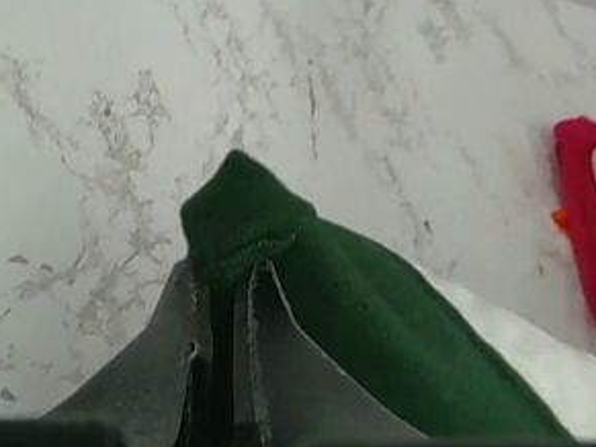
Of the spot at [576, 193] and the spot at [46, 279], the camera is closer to the spot at [46, 279].
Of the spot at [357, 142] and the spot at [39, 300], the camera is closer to the spot at [39, 300].
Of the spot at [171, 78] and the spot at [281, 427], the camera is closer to the spot at [281, 427].
